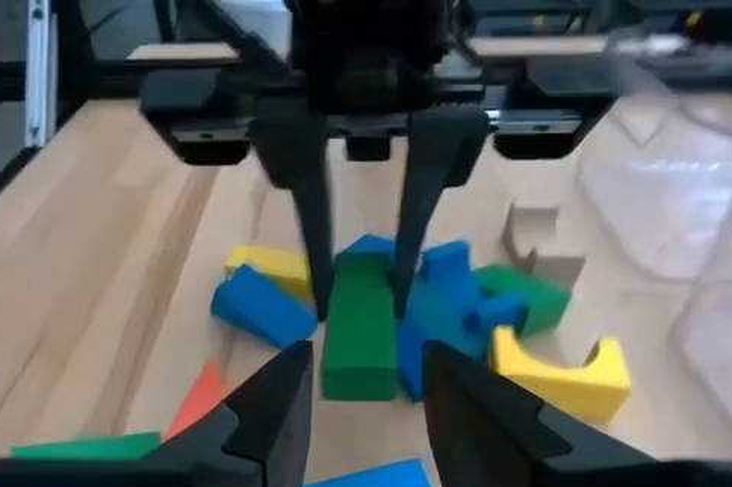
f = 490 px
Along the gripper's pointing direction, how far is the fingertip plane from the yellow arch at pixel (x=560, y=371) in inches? approx. 4.2 inches
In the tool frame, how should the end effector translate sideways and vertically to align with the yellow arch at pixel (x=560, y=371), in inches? right 4.0 inches and down 2.7 inches
